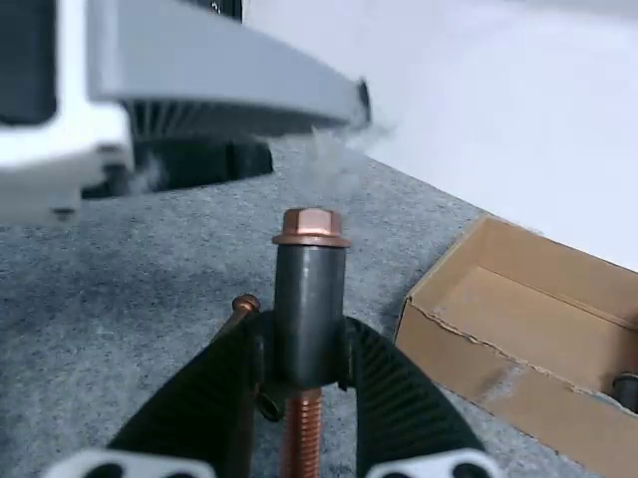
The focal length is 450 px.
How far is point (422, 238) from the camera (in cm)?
43.5
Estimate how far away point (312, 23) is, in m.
0.595
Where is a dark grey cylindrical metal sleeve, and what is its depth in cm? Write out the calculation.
Location: (311, 271)
Edges: (305, 389), (311, 245)
Span in the image = sqrt((311 - 305)**2 + (389 - 245)**2) = 144 px
Physical span ~ 3.4 cm
Distance = focal length * physical span / span in the image = 450 * 3.4 / 144 = 10.6 cm
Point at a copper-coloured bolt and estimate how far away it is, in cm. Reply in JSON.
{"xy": [311, 226], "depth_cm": 11.2}
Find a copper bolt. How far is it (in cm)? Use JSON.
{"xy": [302, 435], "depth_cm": 11.1}
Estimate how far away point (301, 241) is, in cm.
10.8
